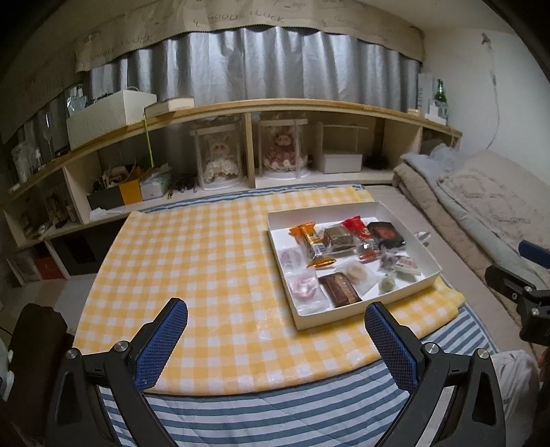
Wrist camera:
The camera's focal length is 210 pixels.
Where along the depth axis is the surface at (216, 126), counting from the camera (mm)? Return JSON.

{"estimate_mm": 601}

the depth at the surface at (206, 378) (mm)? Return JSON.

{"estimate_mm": 244}

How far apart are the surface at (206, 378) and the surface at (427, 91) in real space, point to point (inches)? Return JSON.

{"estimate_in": 53}

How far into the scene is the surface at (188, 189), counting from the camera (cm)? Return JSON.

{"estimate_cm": 72}

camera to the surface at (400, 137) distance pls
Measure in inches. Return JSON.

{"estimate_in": 31}

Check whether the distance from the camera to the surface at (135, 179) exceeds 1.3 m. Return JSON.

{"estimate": false}

